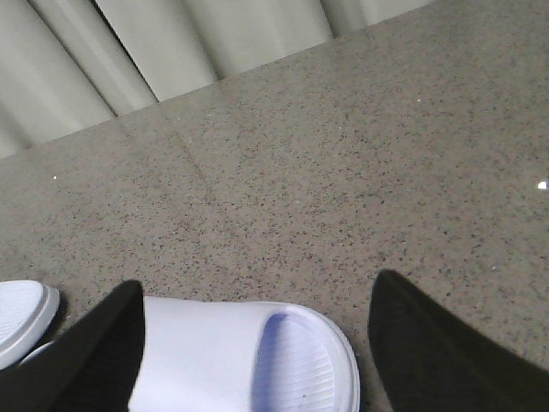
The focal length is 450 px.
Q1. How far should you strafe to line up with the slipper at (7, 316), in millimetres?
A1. 200 mm to the left.

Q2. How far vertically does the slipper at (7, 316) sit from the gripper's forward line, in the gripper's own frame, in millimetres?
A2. 157 mm down.

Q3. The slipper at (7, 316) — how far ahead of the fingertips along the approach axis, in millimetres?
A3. Around 210 mm.

